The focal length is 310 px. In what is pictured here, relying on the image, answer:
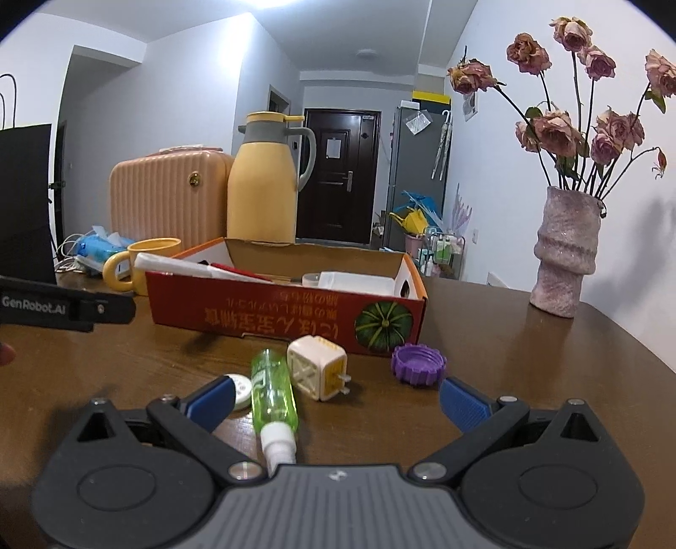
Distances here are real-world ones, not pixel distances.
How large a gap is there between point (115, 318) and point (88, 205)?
4.23 meters

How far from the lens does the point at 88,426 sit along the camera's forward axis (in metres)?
0.06

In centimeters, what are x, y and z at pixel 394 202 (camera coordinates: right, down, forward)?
(53.9, -100.5, 291.9)

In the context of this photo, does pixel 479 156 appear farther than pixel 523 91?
Yes

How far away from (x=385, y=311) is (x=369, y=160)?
457.8cm

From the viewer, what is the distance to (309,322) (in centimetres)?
32.5

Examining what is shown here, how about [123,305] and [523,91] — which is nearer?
[123,305]

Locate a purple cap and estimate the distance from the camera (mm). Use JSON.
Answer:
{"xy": [418, 364], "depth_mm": 292}

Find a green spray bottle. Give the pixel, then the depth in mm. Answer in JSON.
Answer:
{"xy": [273, 391], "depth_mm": 217}

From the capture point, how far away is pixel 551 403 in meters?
0.26

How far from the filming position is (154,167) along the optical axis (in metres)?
0.52

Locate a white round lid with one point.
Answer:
[241,391]

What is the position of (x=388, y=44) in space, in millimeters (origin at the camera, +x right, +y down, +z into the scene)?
(576, -3033, 2693)

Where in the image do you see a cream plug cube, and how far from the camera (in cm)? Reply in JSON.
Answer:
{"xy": [317, 368], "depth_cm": 24.2}

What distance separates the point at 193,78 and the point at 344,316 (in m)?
3.28

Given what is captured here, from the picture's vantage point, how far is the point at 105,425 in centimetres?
6.6

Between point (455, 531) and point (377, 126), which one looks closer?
point (455, 531)

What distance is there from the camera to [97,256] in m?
0.47

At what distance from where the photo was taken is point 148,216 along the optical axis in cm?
55.8

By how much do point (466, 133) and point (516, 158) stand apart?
3.623ft

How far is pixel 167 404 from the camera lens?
80 millimetres
